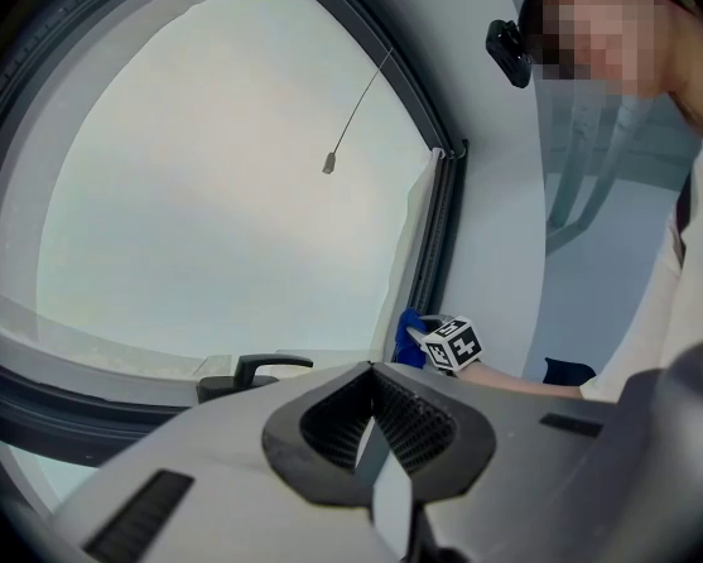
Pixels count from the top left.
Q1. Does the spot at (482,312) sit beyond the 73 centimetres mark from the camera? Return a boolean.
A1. False

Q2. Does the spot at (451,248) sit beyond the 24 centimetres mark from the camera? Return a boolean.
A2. True

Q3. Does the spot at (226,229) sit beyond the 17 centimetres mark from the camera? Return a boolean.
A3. True

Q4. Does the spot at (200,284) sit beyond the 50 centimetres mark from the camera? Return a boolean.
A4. False

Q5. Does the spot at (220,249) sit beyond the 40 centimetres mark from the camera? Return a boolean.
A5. False

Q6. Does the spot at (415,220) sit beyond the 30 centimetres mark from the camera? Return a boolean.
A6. True

